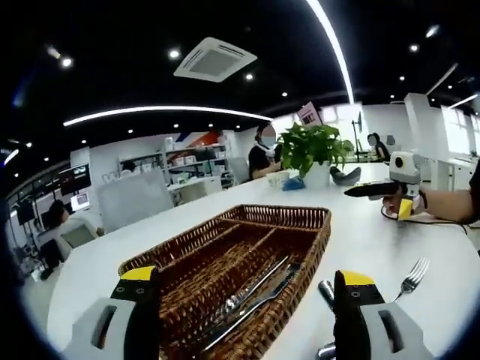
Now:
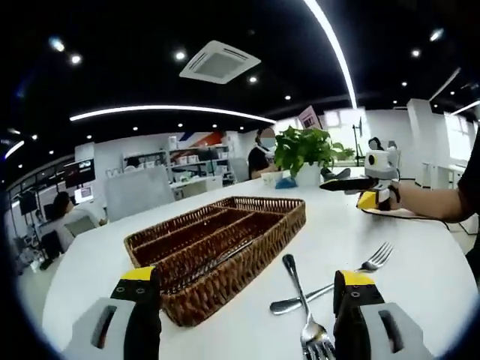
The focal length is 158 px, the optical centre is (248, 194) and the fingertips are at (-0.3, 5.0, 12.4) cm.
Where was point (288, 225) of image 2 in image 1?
[320, 244]
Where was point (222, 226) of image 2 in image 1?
[237, 247]
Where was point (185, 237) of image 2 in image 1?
[192, 263]
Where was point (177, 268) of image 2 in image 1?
[191, 315]
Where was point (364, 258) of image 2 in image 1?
[401, 273]
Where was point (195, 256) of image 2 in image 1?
[211, 296]
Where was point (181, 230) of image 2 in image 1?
[187, 256]
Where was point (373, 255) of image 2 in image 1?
[410, 270]
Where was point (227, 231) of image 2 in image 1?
[247, 256]
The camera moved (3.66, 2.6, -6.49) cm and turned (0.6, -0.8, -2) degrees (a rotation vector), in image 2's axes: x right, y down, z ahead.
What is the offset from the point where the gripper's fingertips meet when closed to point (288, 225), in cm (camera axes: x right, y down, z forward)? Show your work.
In image 1: (320, 244)
Lens distortion: too large to triangulate
Depth by eye: about 28.0 cm
Right of the camera: about 7.3 cm
Down from the camera: about 5.6 cm
Offset = (right, down, depth) - fingertips = (7.3, 5.6, 28.0) - (-0.3, 5.0, 12.4) = (7.6, 0.6, 15.6) cm
Between the fingers? no
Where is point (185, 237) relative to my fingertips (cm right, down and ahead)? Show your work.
In image 1: (192, 263)
Lens distortion: too large to triangulate
Depth by eye: about 29.9 cm
Right of the camera: about -12.9 cm
Down from the camera: about 8.8 cm
Offset = (right, down, depth) - fingertips = (-12.9, 8.8, 29.9) - (-0.3, 5.0, 12.4) = (-12.6, 3.8, 17.5) cm
Between the fingers? no
